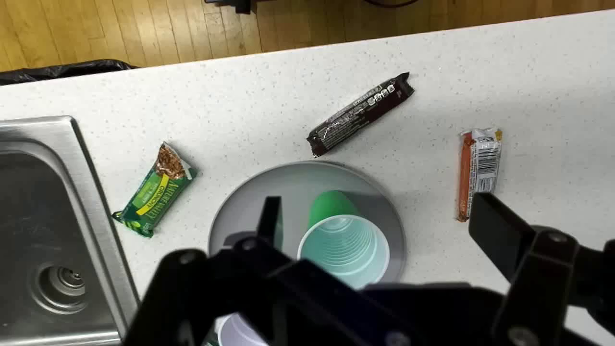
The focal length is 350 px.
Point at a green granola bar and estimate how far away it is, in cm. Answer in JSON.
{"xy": [156, 192], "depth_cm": 43.2}
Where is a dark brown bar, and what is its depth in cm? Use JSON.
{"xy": [360, 115], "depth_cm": 40.0}
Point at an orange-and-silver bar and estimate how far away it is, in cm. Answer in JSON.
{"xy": [465, 178], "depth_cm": 43.5}
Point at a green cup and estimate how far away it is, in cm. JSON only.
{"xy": [331, 209], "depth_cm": 39.0}
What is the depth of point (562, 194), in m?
0.463
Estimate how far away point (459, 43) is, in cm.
40.2
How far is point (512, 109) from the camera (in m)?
0.427
